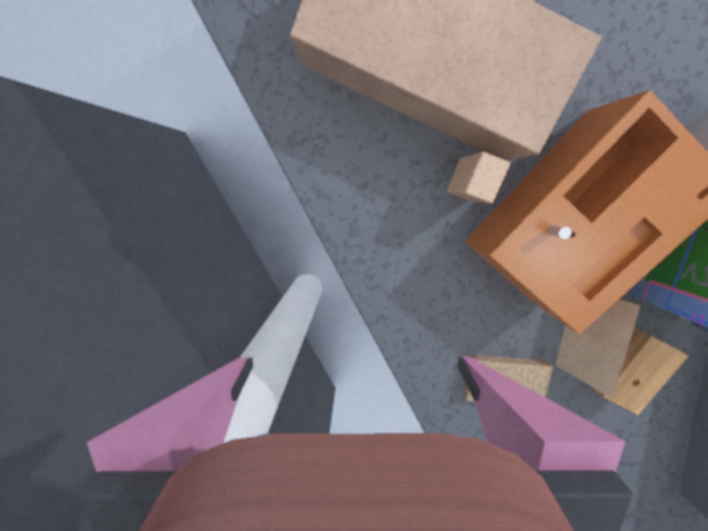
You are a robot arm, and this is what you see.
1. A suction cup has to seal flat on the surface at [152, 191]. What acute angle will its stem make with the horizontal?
Approx. 0°
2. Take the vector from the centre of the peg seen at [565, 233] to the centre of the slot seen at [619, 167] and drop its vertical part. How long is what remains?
Approx. 0.054m
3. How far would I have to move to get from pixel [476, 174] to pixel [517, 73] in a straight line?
Approx. 0.062m
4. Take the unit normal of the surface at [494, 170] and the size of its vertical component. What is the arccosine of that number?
Approx. 0°
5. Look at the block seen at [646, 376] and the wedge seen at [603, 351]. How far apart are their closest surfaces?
Approx. 0.015m
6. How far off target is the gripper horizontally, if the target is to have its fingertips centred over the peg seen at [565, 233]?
Approx. 0.133m
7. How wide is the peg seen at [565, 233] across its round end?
Approx. 0.007m
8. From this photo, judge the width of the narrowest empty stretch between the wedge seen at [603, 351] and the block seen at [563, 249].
Approx. 0.009m
